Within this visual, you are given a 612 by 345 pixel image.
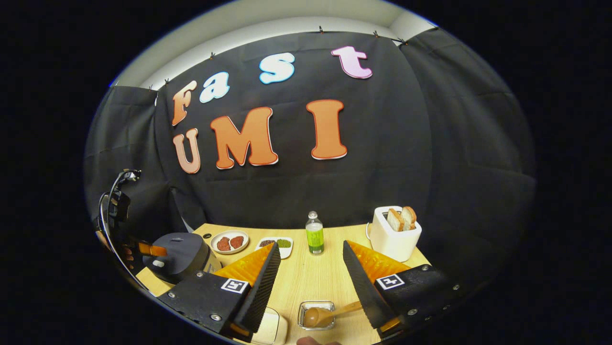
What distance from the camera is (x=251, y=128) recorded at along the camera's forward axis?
66.5 centimetres

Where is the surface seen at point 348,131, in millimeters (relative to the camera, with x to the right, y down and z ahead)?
(187, -230, 647)

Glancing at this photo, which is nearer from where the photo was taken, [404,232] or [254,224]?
[404,232]

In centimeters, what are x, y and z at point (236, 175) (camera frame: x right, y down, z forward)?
(-36.2, -0.4, 72.9)

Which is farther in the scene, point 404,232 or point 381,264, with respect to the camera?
point 404,232

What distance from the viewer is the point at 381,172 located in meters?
0.666

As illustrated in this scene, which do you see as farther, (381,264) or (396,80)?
(396,80)

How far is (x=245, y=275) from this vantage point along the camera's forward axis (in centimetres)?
8.0

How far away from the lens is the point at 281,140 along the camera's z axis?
26.63 inches

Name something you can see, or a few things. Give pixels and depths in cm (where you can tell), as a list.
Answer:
- white toaster (394,234): 34.4 cm
- green bottle (314,234): 48.4 cm
- cooker (184,251)
- wooden table (306,282): 36.9 cm
- wire chopstick holder (315,306)
- white container (273,327)

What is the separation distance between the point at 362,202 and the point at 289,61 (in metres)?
0.915

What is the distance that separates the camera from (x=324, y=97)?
618mm

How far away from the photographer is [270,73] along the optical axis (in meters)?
0.593

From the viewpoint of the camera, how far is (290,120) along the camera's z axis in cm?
65.2

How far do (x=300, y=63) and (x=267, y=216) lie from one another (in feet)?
3.083

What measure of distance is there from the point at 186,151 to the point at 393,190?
3.909 ft

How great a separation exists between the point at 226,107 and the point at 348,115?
0.617 m

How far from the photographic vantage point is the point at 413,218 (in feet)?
1.143
